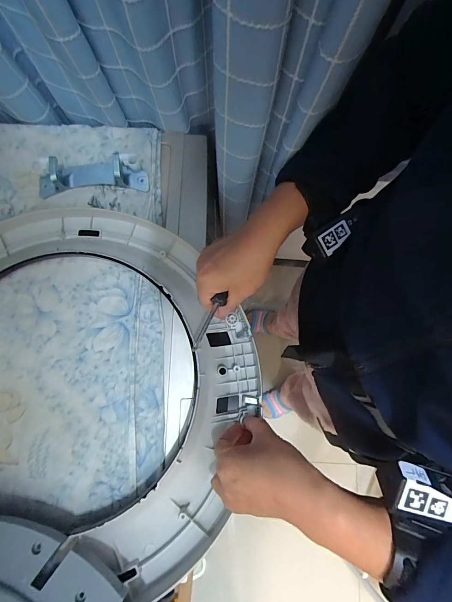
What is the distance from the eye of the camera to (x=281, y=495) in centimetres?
26.6

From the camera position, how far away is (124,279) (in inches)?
16.63

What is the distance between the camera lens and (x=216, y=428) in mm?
378

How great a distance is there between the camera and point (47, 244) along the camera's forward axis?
42.2cm

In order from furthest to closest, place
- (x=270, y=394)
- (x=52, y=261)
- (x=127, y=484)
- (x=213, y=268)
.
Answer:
1. (x=270, y=394)
2. (x=52, y=261)
3. (x=127, y=484)
4. (x=213, y=268)

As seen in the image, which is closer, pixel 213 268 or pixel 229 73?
pixel 229 73

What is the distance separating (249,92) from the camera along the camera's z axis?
27.6cm

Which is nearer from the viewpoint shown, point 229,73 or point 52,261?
point 229,73

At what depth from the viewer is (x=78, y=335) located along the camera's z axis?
1.332ft

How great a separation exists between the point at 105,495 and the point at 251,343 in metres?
0.249

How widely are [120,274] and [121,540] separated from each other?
1.031 feet

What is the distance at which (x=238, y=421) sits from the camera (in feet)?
1.247

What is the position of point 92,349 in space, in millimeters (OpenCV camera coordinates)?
(-171, 63, 404)

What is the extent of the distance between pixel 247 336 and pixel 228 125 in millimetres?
239

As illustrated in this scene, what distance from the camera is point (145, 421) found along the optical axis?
388mm

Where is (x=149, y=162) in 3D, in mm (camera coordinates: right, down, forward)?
(-110, -199, 451)

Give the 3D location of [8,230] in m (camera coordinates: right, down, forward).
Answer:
(-0.293, -0.096, 0.423)

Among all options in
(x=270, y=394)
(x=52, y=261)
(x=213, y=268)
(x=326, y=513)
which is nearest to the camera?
(x=326, y=513)

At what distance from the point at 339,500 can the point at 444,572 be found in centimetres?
7.5

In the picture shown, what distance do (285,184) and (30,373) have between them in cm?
37.7

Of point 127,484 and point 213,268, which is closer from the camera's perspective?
point 213,268

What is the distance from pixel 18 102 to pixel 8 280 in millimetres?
244

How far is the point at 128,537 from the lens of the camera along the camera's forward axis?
0.354 m
